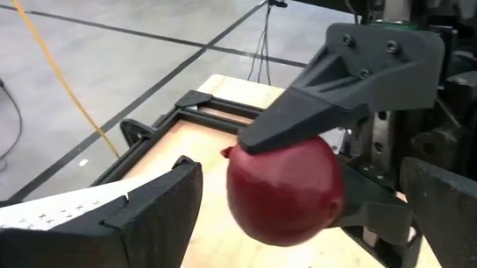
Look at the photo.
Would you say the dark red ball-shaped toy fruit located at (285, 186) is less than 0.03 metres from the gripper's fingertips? yes
